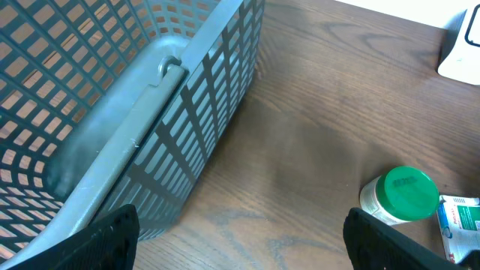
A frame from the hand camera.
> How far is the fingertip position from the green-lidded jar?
~11.2 inches.
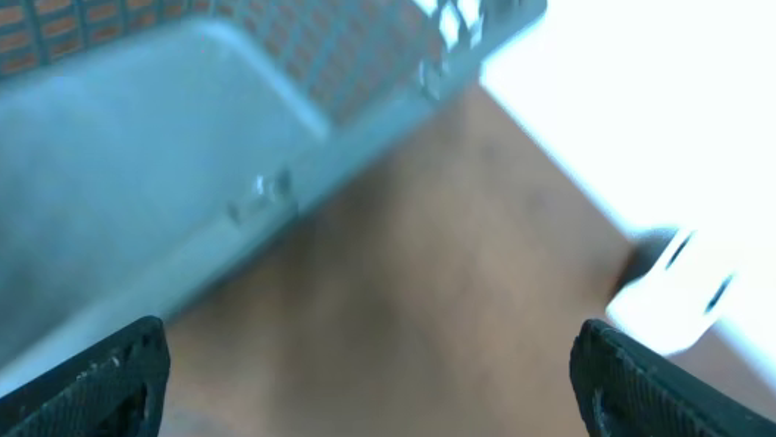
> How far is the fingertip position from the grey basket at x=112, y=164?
~15.0 inches.
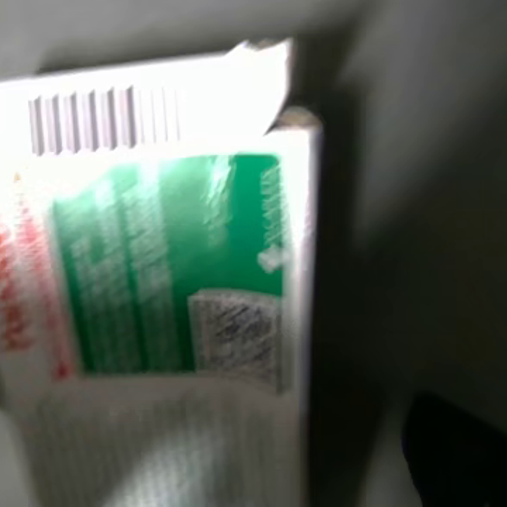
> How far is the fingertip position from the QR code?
~1.6 inches.
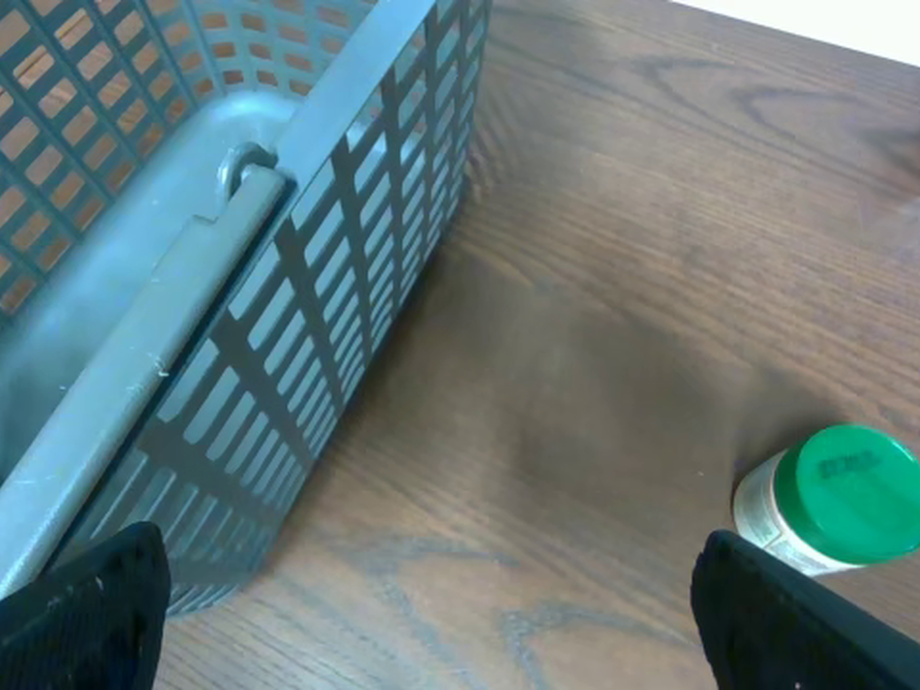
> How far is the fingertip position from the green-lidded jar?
~11.2 inches.
